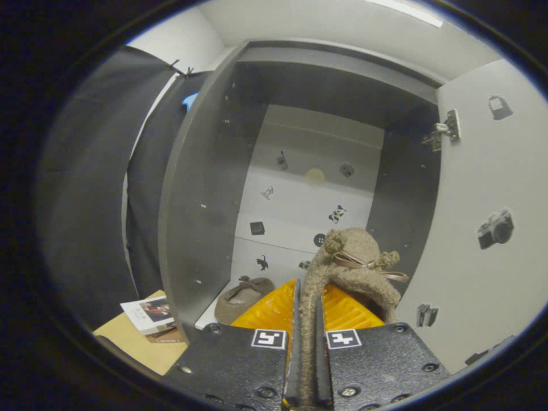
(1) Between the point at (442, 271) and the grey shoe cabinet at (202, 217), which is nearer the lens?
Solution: the point at (442, 271)
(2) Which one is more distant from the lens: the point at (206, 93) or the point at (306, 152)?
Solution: the point at (306, 152)
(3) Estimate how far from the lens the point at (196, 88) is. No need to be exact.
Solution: 75 cm
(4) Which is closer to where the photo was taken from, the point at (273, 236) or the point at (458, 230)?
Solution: the point at (458, 230)
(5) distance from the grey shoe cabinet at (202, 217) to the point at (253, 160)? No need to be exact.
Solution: 27 cm
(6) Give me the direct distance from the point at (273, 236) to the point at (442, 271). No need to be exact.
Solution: 41 cm
